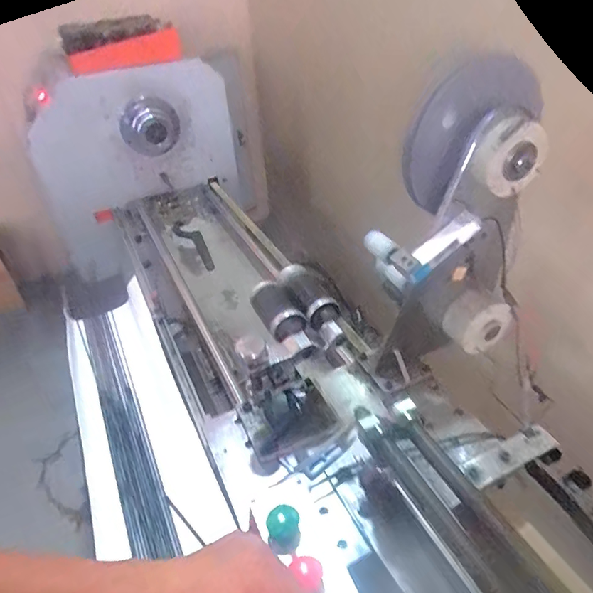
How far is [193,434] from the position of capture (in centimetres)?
122.9

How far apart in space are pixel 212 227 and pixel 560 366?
42.28 inches

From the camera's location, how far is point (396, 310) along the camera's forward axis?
775mm

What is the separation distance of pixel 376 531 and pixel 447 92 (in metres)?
0.58

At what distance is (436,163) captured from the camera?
2.253ft

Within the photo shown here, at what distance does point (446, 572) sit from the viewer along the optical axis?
55.6 cm

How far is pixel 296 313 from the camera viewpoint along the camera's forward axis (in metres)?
0.71

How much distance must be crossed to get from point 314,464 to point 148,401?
645mm

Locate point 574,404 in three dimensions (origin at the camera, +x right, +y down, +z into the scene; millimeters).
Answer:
(629, 245, 1048)

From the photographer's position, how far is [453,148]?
0.67 meters

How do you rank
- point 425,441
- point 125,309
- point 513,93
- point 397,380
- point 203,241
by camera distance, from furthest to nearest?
point 203,241
point 125,309
point 397,380
point 513,93
point 425,441

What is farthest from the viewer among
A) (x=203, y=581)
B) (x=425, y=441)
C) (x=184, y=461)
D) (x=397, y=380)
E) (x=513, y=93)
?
(x=184, y=461)

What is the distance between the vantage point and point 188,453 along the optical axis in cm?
123.9

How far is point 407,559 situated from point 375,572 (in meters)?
0.04

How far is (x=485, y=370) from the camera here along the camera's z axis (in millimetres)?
807

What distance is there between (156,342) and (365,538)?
2.255 feet

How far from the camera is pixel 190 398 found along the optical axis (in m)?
1.01

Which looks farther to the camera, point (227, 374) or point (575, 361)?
point (575, 361)

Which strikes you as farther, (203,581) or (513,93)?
(513,93)

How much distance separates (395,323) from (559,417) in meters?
0.57

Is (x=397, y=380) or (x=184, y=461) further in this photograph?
(x=184, y=461)

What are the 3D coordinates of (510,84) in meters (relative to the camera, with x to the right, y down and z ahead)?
(0.288, -0.286, 0.625)

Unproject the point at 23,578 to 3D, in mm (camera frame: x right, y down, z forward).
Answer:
(-182, 188, 309)
